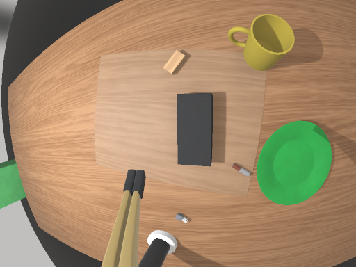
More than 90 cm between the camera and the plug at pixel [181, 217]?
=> no
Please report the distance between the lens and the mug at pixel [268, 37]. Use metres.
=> 0.261 m
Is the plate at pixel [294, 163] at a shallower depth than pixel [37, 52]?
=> yes
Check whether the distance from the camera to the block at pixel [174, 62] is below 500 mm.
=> yes
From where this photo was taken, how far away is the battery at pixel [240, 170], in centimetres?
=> 33.5 cm
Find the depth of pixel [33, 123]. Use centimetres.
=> 55.4 cm
